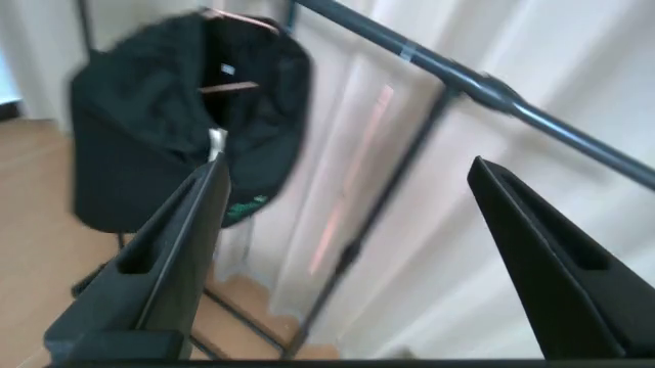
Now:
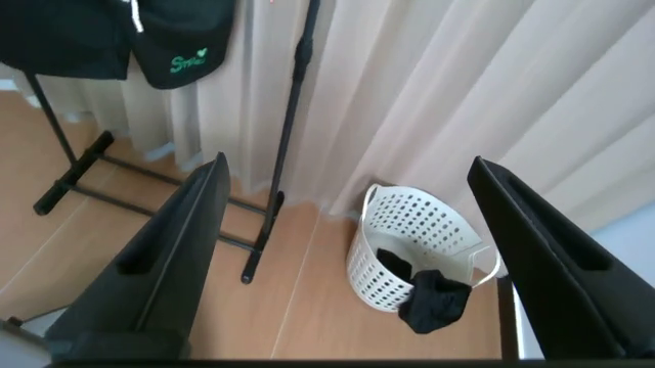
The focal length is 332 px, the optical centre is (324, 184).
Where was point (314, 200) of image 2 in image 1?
[337, 348]
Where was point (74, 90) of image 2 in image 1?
hidden
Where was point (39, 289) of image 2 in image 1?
out of view
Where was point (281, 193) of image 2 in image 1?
[307, 333]
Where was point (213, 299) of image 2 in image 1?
out of view
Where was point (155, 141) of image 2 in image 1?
hidden
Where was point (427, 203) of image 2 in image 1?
out of view
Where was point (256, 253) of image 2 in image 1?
out of view
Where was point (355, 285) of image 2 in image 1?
out of view
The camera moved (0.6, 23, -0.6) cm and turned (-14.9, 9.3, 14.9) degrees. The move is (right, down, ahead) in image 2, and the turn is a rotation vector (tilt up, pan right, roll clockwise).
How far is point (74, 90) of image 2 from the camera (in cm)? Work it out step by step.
Match in image 1: hidden, so can't triangulate
Depth by eye ≈ 128.9 cm
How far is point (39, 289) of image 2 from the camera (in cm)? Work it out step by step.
Match in image 1: out of view, so can't triangulate
Depth by eye ≈ 100.7 cm
